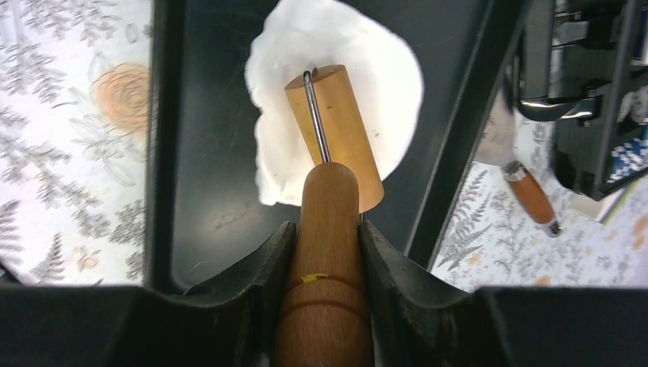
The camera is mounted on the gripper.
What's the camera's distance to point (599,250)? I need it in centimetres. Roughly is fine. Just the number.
48
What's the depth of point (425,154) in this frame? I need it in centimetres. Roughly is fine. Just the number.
29
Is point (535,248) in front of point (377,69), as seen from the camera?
Nope
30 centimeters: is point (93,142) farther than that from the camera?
Nope
